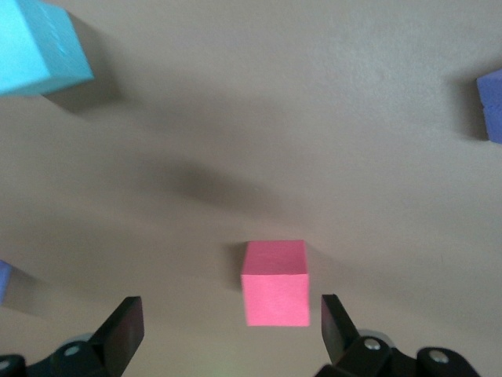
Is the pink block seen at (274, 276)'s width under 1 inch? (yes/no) No
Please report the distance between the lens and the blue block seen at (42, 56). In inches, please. 9
